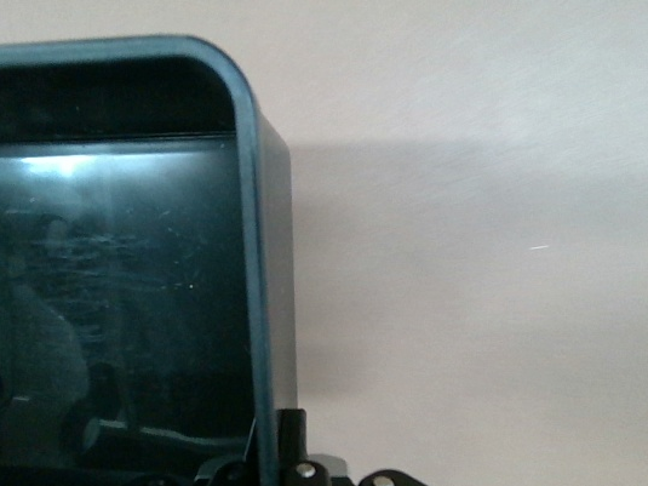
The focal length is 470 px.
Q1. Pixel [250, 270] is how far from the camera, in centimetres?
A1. It's roughly 10.5 centimetres from the lens.

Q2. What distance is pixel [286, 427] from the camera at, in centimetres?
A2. 14.1 centimetres or so.

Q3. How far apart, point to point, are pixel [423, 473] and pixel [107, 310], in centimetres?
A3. The distance is about 19.4 centimetres.

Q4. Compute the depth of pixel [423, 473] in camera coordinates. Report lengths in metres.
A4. 0.264 metres or so.

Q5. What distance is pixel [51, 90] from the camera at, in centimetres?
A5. Depth: 11.4 centimetres.

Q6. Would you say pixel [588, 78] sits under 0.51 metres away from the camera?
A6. yes

